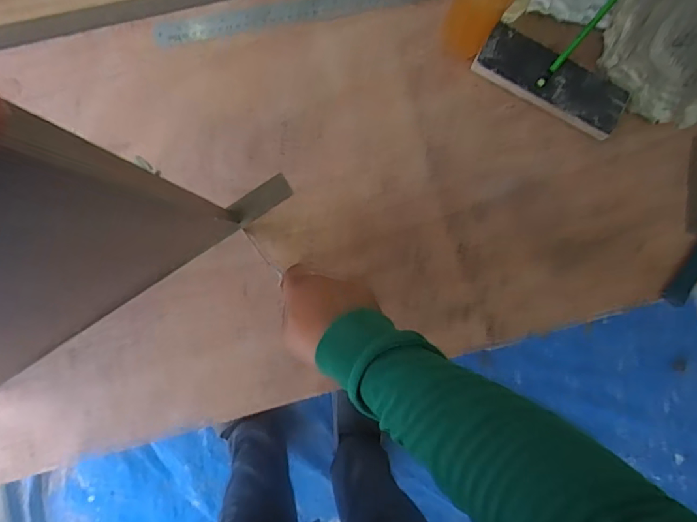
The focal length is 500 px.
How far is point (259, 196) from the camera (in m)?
0.562
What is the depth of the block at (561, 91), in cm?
57.8
